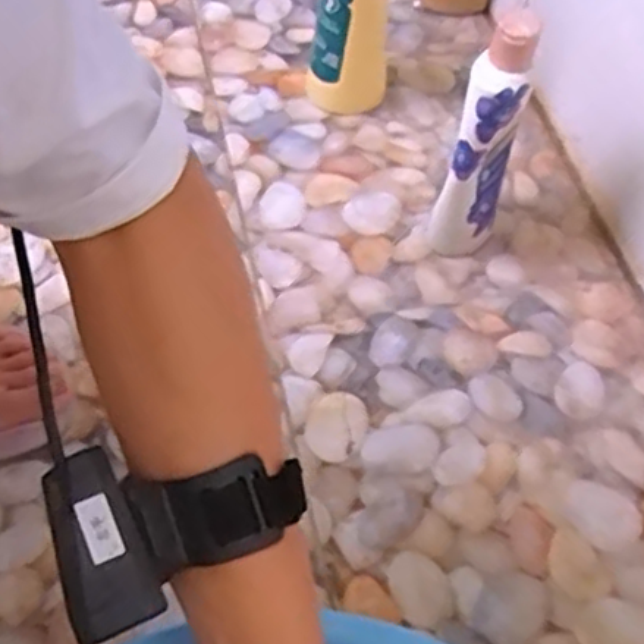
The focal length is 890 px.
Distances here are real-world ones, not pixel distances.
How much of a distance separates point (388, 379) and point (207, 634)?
34.1 cm

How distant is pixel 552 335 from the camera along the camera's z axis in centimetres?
71.7

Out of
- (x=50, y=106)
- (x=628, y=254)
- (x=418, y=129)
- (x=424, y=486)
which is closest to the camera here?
(x=50, y=106)

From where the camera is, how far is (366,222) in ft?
2.531

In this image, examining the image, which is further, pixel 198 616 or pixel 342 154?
pixel 342 154

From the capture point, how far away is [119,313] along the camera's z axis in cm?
35.4

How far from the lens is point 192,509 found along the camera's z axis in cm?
35.4

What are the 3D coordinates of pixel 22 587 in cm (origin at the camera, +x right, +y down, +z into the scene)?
(-19.1, 16.9, 57.2)

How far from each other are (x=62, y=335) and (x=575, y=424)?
39.1cm

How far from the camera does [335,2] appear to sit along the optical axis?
75.0cm

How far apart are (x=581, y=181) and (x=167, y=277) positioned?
21.95 inches

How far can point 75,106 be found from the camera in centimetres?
29.9

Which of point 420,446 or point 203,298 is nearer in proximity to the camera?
point 203,298

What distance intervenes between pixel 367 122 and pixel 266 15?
0.191 m

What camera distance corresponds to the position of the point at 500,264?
0.754m

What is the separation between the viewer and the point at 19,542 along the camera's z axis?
23.17 inches

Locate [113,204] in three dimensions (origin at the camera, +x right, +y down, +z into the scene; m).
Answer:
(-0.080, -0.045, 0.339)

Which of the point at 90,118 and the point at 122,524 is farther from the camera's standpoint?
the point at 122,524

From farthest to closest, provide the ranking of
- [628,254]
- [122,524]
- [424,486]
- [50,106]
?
1. [628,254]
2. [424,486]
3. [122,524]
4. [50,106]

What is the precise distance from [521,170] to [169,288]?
548 mm

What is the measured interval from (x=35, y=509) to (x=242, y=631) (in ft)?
0.965

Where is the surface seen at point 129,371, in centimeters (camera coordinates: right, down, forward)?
(-7.7, 2.0, 35.8)

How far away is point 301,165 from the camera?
31.40 inches
